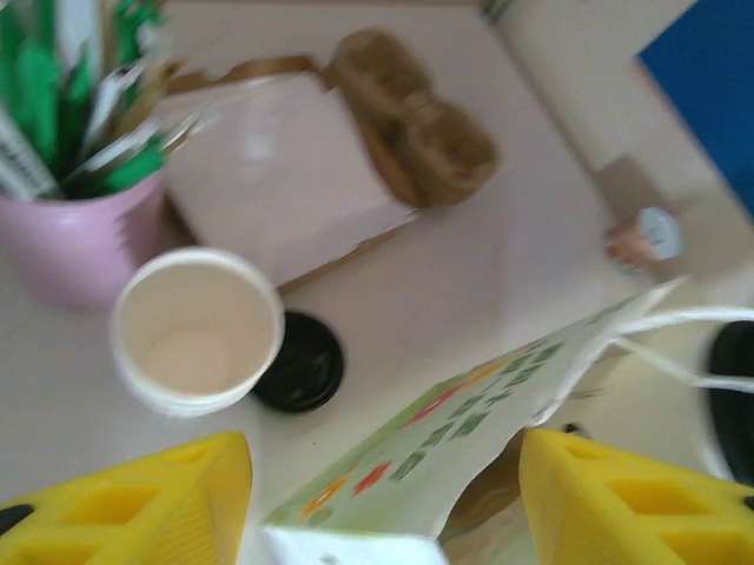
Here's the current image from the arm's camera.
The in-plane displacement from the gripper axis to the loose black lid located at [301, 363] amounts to 7.1 centimeters left and 16.9 centimeters down.
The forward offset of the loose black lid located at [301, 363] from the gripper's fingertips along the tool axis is 26.7 centimeters.
